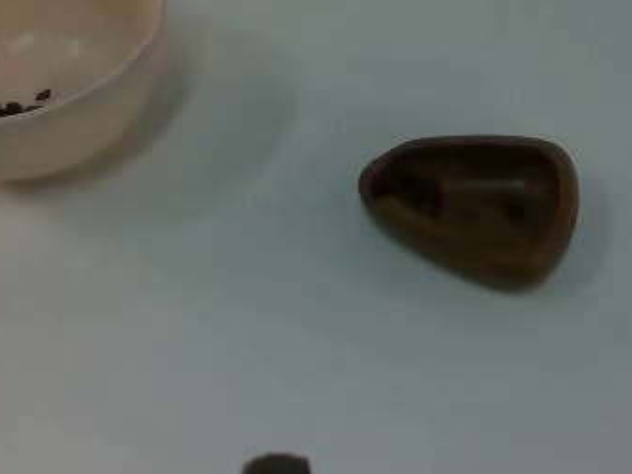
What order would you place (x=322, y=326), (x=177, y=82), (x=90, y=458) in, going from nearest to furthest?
(x=90, y=458), (x=322, y=326), (x=177, y=82)

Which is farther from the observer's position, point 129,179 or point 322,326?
point 129,179

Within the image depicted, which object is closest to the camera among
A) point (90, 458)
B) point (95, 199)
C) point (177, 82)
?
point (90, 458)

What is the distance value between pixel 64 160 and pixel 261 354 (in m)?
0.122

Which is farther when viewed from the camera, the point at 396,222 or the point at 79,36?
the point at 79,36

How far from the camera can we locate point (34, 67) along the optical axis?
568 mm

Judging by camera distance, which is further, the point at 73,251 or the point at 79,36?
the point at 79,36

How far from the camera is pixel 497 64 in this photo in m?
0.562

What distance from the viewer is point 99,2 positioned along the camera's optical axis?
0.556 m

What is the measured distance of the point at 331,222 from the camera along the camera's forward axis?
1.643ft

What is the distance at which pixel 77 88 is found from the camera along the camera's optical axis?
0.561m

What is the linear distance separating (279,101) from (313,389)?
0.166 m

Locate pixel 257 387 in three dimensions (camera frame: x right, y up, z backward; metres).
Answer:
(-0.023, -0.059, -0.448)

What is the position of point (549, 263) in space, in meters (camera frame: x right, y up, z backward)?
(0.094, -0.011, -0.454)

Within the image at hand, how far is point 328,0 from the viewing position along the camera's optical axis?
23.62 inches

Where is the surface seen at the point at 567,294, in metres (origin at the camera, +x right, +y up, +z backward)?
(0.105, -0.024, -0.469)

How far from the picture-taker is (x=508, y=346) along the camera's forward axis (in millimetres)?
454

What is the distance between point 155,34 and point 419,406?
0.632 feet

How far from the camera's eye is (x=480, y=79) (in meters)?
0.556

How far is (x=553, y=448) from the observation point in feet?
1.390

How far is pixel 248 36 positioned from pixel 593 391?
10.33 inches

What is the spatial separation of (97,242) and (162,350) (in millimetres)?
67

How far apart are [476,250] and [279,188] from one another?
0.337 ft
